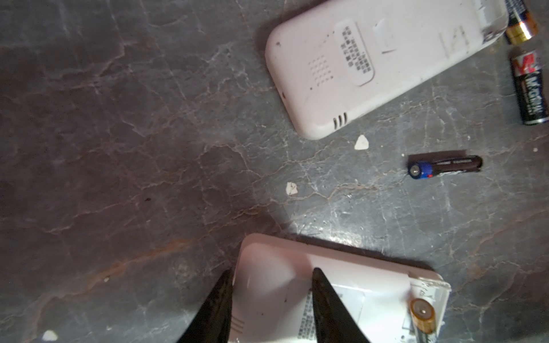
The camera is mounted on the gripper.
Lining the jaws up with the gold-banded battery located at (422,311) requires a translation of 8.1 cm right and 2.2 cm down.
